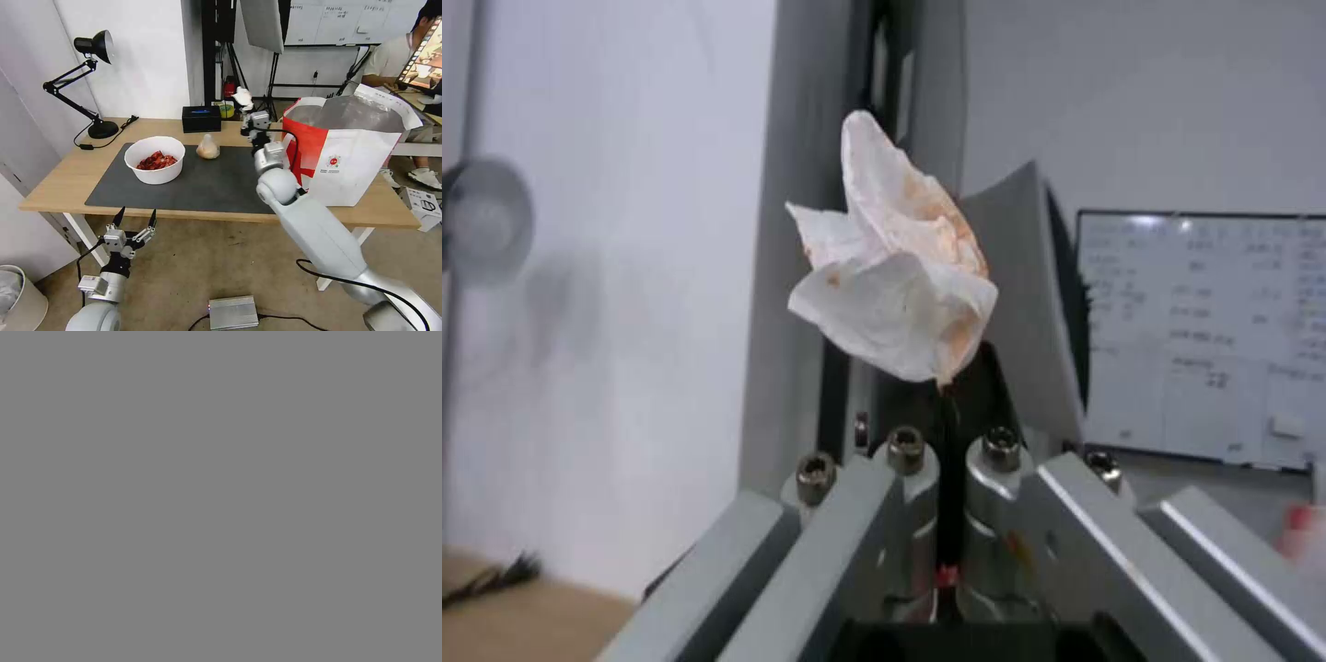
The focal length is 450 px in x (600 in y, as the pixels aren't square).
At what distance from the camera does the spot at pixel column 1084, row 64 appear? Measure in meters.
I'd say 2.50 m.
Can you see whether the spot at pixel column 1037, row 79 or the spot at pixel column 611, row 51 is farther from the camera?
I think the spot at pixel column 1037, row 79.
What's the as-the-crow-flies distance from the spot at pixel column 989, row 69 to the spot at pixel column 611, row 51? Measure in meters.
Straight line: 2.38 m.
